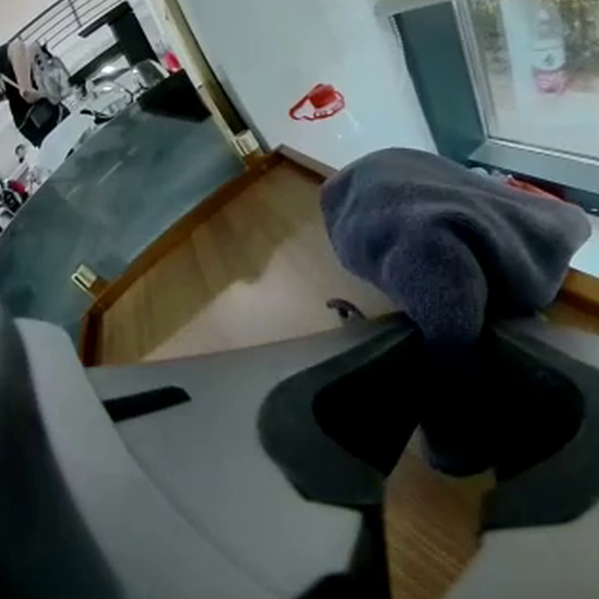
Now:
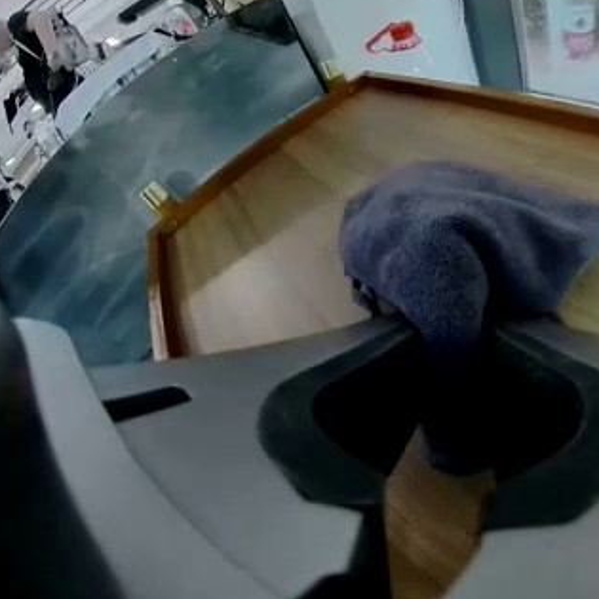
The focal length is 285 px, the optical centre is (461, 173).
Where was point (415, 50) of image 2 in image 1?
[338, 116]
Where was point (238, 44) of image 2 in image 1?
[157, 123]
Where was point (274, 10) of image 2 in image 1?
[189, 86]
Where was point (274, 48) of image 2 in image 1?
[188, 126]
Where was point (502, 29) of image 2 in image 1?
[454, 76]
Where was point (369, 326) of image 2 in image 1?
on the gripper
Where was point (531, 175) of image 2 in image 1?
hidden
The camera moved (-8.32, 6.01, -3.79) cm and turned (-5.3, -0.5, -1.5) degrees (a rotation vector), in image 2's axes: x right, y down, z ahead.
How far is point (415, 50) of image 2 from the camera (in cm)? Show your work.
In image 1: (338, 116)
Lens distortion: too large to triangulate
Depth ≈ 34.9 cm
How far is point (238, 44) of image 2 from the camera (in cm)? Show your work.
In image 1: (157, 123)
Lens distortion: too large to triangulate
Depth ≈ 24.2 cm
